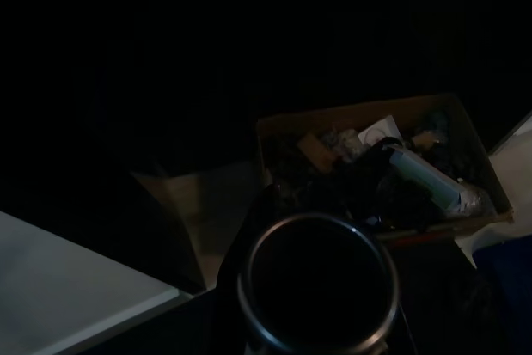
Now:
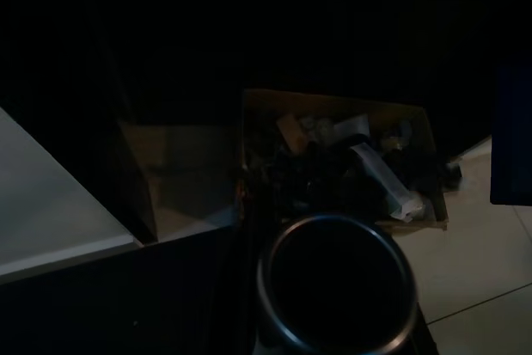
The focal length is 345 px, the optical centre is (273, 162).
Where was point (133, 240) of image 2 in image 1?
[180, 293]
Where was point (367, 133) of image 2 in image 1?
[397, 135]
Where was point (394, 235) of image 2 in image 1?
[457, 237]
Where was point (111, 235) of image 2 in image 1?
[157, 293]
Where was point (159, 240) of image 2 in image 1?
[207, 288]
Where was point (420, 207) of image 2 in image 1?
[475, 201]
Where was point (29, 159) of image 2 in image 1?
[38, 235]
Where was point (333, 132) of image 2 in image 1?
[359, 142]
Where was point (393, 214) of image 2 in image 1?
[442, 215]
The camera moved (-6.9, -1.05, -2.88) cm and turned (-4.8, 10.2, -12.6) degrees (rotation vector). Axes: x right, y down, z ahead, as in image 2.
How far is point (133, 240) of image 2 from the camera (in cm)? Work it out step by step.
In image 1: (180, 293)
Lens distortion: small
Without the rotation = (180, 293) rotated by (4.8, -10.2, 12.6) degrees = (89, 238)
Parallax in x = 89 - 133 = -44 px
Pixels from centre = 89 - 273 = -184 px
Depth = (focal length · move right - pixels from centre · move ahead) / parallax = (345 · (-6.9) - (-184) · (-2.88)) / (-44) = (-2380.5 - 529.92) / (-44) = -2910.42 / (-44) = 66.1 cm
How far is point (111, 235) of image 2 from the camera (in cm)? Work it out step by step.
In image 1: (157, 293)
Lens distortion: small
Without the rotation = (157, 293) rotated by (4.8, -10.2, 12.6) degrees = (63, 234)
Parallax in x = 63 - 111 = -48 px
Pixels from centre = 63 - 273 = -210 px
Depth = (focal length · move right - pixels from centre · move ahead) / parallax = (345 · (-6.9) - (-210) · (-2.88)) / (-48) = (-2380.5 - 604.8) / (-48) = -2985.3 / (-48) = 62.2 cm
